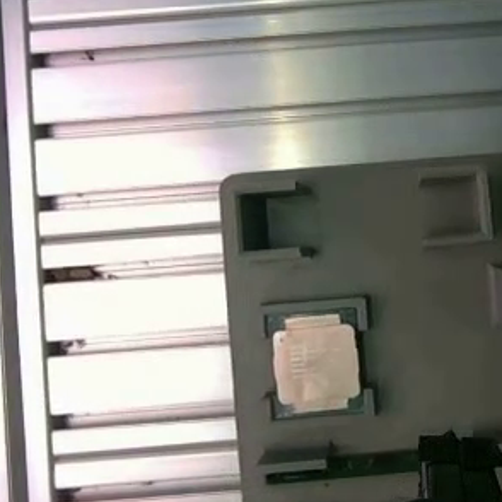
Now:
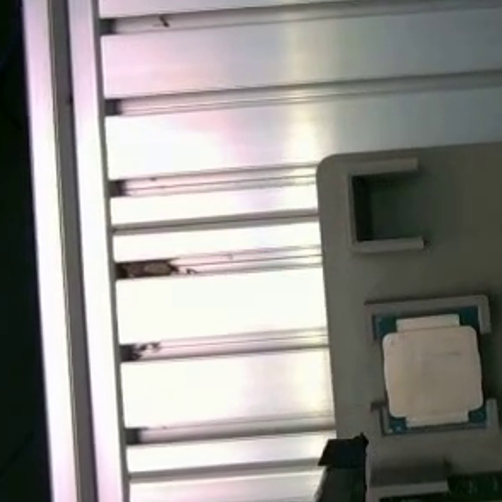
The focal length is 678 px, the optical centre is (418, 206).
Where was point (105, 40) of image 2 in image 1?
[35, 72]
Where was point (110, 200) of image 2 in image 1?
[39, 214]
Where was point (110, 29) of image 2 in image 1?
[41, 63]
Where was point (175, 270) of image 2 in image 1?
[97, 275]
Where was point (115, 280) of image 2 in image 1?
[43, 285]
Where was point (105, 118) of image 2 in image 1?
[35, 142]
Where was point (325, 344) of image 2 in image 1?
[226, 340]
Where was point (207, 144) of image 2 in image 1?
[125, 164]
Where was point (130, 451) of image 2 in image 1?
[55, 436]
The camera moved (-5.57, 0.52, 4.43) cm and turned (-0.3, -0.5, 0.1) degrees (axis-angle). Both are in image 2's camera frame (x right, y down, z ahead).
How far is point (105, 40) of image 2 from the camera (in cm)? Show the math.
Same point in image 1: (35, 72)
Lens distortion: small
Corrected for the turn = (35, 72) rotated by (0.3, 0.5, -0.1) degrees = (42, 70)
Shift in x = 42 - 105 = -63 px
Pixels from centre = 42 - 418 = -376 px
Depth = (focal length × move right - pixels from centre × move ahead) / shift = (678 × (-5.57) - (-376) × 4.43) / (-63) = (-3776.46 - (-1665.68)) / (-63) = -2110.78 / (-63) = 33.5 cm
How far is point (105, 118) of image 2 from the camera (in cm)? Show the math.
Same point in image 1: (35, 142)
Lens distortion: small
Corrected for the turn = (35, 142) rotated by (0.3, 0.5, -0.1) degrees = (42, 139)
Shift in x = 42 - 105 = -63 px
Pixels from centre = 42 - 418 = -376 px
Depth = (focal length × move right - pixels from centre × move ahead) / shift = (678 × (-5.57) - (-376) × 4.43) / (-63) = (-3776.46 - (-1665.68)) / (-63) = -2110.78 / (-63) = 33.5 cm
